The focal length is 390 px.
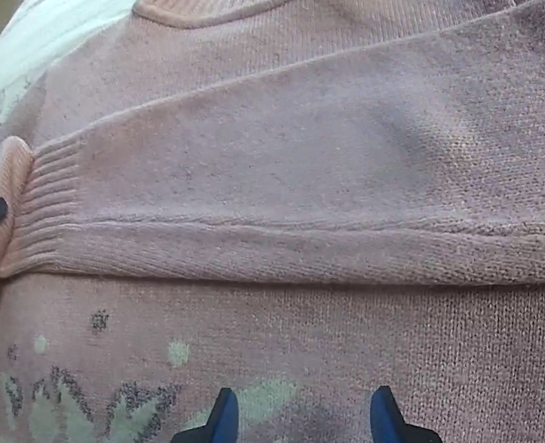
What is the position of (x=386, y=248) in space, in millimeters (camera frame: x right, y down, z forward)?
(42, 9, 140)

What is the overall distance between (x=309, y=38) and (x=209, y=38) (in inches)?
2.65

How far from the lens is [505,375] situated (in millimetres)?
114

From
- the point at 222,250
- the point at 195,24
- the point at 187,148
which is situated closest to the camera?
the point at 222,250

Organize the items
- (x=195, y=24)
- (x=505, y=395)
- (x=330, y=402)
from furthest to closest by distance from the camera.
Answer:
(x=195, y=24) > (x=330, y=402) > (x=505, y=395)

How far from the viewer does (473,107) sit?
0.474 ft

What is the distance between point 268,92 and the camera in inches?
7.78

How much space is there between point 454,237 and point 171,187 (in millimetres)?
141

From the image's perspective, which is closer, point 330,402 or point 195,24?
point 330,402

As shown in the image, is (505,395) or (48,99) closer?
(505,395)

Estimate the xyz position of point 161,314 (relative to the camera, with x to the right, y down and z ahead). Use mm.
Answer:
(-56, 45, 185)

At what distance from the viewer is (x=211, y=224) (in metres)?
0.179

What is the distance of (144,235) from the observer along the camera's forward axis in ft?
0.627

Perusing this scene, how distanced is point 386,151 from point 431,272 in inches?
2.23

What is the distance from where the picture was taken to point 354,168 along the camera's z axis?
0.163 meters

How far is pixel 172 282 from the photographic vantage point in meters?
0.186

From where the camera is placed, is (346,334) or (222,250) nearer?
(346,334)

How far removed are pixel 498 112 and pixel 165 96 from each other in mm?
185

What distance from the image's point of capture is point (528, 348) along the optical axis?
11.3 cm

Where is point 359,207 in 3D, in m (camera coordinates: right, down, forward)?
(0.035, -0.006, 0.154)

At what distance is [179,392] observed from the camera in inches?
6.63

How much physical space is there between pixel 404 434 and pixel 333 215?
3.70 inches

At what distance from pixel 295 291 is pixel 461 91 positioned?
115 mm
